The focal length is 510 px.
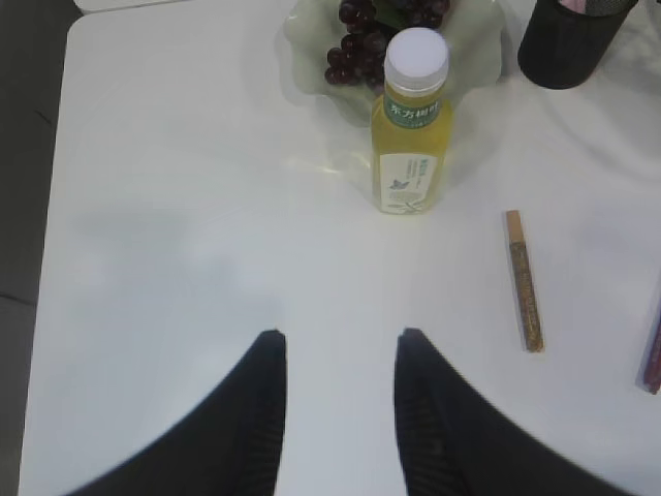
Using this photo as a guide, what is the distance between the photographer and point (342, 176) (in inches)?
20.41

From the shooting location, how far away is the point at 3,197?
0.889 m

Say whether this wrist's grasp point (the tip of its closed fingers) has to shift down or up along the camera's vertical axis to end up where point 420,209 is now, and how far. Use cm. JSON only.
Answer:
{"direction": "up", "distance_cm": 5.3}

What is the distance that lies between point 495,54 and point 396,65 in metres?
0.224

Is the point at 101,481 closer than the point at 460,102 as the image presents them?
Yes

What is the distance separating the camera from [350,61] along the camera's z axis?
51.7cm

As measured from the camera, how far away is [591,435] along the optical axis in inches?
16.45

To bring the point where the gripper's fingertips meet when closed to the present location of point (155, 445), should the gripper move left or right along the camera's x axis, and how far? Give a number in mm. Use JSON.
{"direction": "left", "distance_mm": 27}

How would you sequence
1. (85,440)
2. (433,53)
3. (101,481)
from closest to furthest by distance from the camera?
(101,481)
(433,53)
(85,440)

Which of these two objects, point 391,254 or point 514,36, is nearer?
point 391,254

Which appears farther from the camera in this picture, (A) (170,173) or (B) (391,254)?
(A) (170,173)

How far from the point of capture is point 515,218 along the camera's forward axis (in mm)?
479

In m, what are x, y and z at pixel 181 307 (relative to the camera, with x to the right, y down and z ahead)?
(-0.142, 0.073, 0.485)

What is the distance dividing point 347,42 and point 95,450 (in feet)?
1.470

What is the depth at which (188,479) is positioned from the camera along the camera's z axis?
64 millimetres

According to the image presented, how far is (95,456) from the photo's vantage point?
44.7cm

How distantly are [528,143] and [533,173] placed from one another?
0.110ft

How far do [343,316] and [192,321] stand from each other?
0.142 m

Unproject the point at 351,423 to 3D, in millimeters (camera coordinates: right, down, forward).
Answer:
(18, 164, 437)

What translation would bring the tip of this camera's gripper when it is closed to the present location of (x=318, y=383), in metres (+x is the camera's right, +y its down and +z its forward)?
(-0.013, 0.103, 0.329)

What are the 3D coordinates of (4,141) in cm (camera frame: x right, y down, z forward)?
(-56.7, -15.7, 89.2)

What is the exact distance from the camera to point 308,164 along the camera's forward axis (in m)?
0.526

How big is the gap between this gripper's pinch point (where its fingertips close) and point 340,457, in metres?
0.346

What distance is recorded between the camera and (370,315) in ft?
1.530

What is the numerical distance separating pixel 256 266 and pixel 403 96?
232 mm

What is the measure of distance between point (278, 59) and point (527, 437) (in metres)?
0.555

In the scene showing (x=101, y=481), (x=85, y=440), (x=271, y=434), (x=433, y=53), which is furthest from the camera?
(x=85, y=440)
